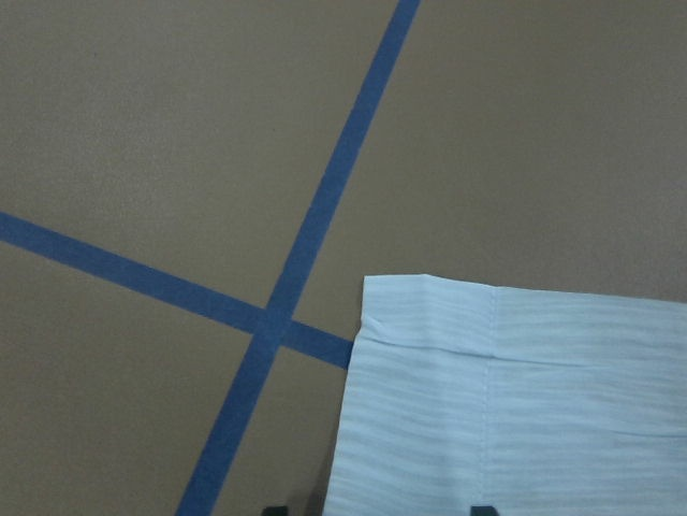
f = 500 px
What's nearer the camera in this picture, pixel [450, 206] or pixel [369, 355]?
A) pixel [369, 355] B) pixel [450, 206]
A
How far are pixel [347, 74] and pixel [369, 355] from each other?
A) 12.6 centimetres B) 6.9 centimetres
A
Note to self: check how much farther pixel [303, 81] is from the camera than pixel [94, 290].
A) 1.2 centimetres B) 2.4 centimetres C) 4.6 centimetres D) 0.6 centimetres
C
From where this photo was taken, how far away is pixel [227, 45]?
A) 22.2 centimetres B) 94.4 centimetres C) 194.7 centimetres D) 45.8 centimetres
A
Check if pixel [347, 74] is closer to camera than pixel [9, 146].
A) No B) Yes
A
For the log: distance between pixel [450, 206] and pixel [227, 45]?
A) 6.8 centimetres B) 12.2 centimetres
B
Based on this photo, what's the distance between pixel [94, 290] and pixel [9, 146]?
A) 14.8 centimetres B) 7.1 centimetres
B
